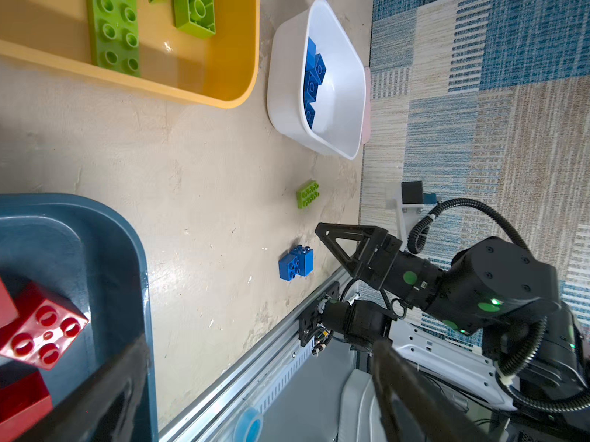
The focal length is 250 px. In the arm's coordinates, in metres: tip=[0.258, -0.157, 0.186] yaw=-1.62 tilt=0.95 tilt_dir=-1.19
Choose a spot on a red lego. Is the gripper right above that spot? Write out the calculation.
Red lego: pixel (36, 338)
Where the gripper would land: (127, 281)
Offset right in the picture ≈ -0.046 m
Offset up in the picture ≈ -0.023 m
Picture right, in the arm's axes = (cos(yaw), sin(yaw)) = (cos(-1.62), sin(-1.62)) = (-0.049, -0.999)
Picture up, in the arm's axes = (-sin(yaw), cos(yaw)) = (0.999, -0.049)
Move = offset right * picture right + offset up * picture up = -0.046 * (-0.049, -0.999) + (-0.023) * (0.999, -0.049) = (-0.021, 0.047) m
Goal = tip + move = (0.258, -0.157) + (-0.021, 0.047) = (0.237, -0.110) m
Distance to move = sqrt((-0.021)^2 + 0.047^2) = 0.051 m
Lined up (within 0.02 m)? 0.051 >= 0.02, so no
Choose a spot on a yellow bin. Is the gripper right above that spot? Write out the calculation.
Yellow bin: pixel (198, 71)
Where the gripper would land: (127, 281)
Offset right in the picture ≈ 0.099 m
Offset up in the picture ≈ 0.167 m
Picture right, in the arm's axes = (cos(yaw), sin(yaw)) = (cos(-1.62), sin(-1.62)) = (-0.049, -0.999)
Picture up, in the arm's axes = (-sin(yaw), cos(yaw)) = (0.999, -0.049)
Move = offset right * picture right + offset up * picture up = 0.099 * (-0.049, -0.999) + 0.167 * (0.999, -0.049) = (0.162, -0.107) m
Goal = tip + move = (0.258, -0.157) + (0.162, -0.107) = (0.420, -0.264) m
Distance to move = sqrt(0.162^2 + (-0.107)^2) = 0.194 m
Lined up (within 0.02 m)? 0.194 >= 0.02, so no
